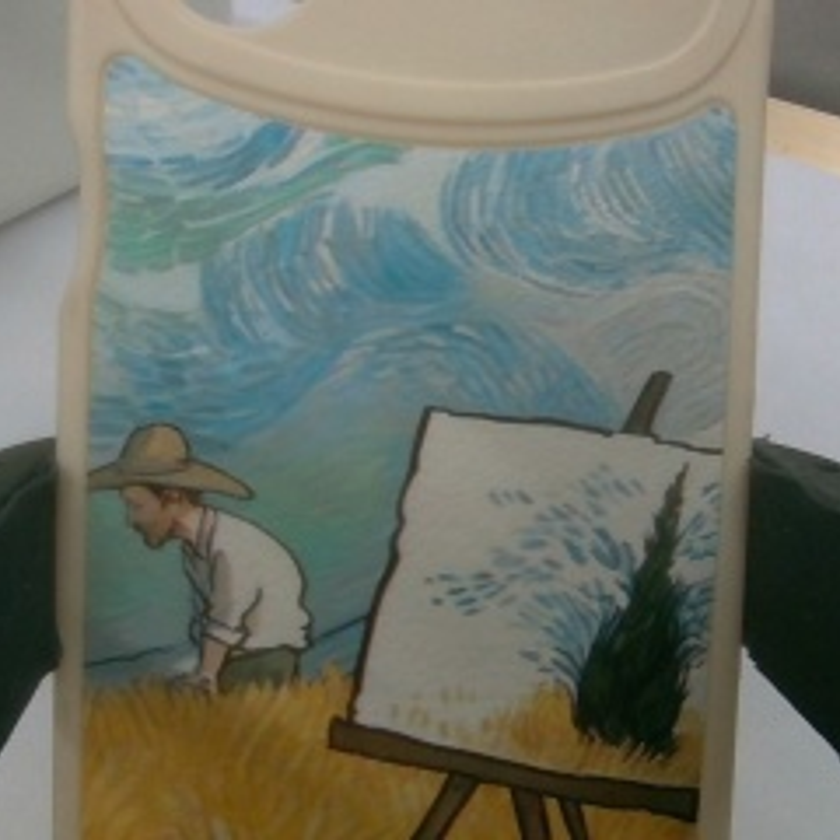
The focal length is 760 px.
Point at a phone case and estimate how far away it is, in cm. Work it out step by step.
Location: (407, 327)
Endpoints: (60, 415), (746, 423)
Span in pixels = sqrt((746 - 60)^2 + (423 - 415)^2) = 686 px
True span: about 7.2 cm
Depth = focal length * true span / span in pixels = 760 * 7.2 / 686 = 8.0 cm
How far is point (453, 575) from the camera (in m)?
0.08
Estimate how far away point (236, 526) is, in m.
0.08
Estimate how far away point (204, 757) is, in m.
0.08
